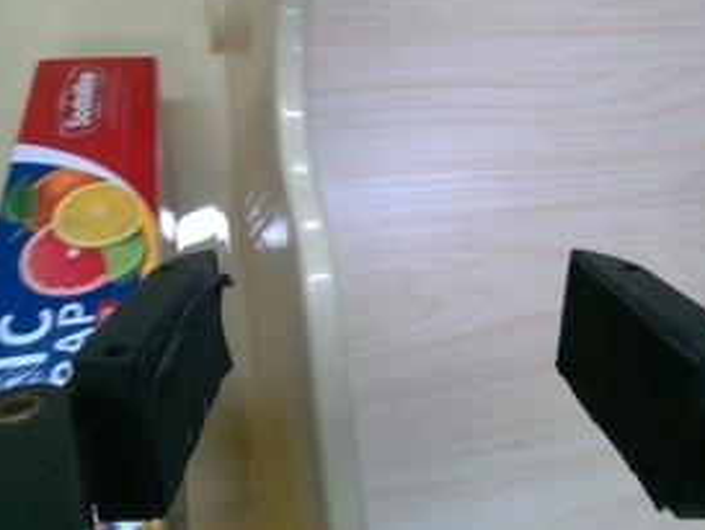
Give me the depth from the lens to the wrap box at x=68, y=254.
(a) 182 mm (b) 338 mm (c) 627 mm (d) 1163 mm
(a)

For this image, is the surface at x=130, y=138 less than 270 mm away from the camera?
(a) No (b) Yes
(b)

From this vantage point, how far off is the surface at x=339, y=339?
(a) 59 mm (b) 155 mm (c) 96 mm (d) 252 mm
(b)

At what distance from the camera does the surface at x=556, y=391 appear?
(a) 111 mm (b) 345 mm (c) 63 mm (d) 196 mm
(b)

